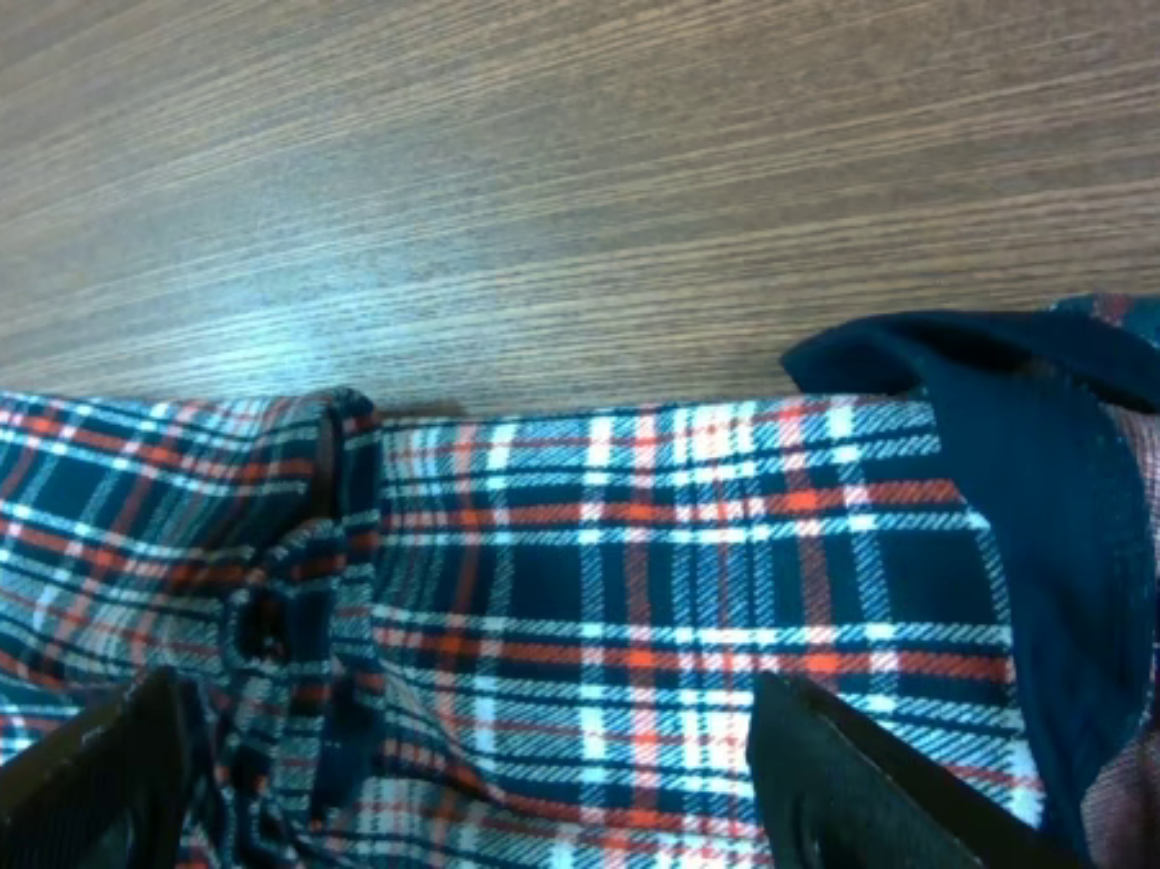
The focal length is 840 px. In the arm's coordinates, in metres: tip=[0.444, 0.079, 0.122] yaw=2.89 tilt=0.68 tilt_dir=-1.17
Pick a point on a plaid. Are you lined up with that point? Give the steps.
Plaid: at (652, 561)
Going straight down, the gripper lands at: (703, 592)
Error right in the picture ~ -0.012 m
Error up in the picture ~ 0.007 m
Picture right, in the arm's axes = (cos(yaw), sin(yaw)) = (cos(2.89), sin(2.89)) = (-0.969, 0.249)
Picture up, in the arm's axes = (-sin(yaw), cos(yaw)) = (-0.249, -0.969)
Move = error right * picture right + error up * picture up = -0.012 * (-0.969, 0.249) + 0.007 * (-0.249, -0.969) = (0.010, -0.010) m
Goal = tip + move = (0.444, 0.079) + (0.010, -0.010) = (0.454, 0.069) m
Length of the move = sqrt(0.010**2 + (-0.010)**2) = 0.014 m
Lined up (within 0.02 m)? 0.014 < 0.02, so yes
